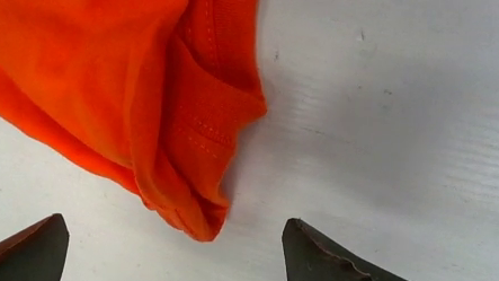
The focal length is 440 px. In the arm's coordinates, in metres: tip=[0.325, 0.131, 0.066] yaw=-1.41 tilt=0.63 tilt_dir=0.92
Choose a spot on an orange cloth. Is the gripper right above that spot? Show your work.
Orange cloth: at (94, 19)
Going straight down, the gripper lands at: (222, 180)
Gap right in the image ≈ -0.061 m
Gap up in the image ≈ 0.060 m
Image right, in the arm's axes = (cos(yaw), sin(yaw)) = (cos(-1.41), sin(-1.41)) = (0.160, -0.987)
Image up, in the arm's axes = (-sin(yaw), cos(yaw)) = (0.987, 0.160)
Move = gap right * image right + gap up * image up = -0.061 * (0.160, -0.987) + 0.060 * (0.987, 0.160) = (0.049, 0.070) m
Target = tip + move = (0.325, 0.131) + (0.049, 0.070) = (0.374, 0.201) m
Length of the move = sqrt(0.049^2 + 0.070^2) = 0.085 m
Lined up (within 0.02 m)? 0.085 >= 0.02, so no
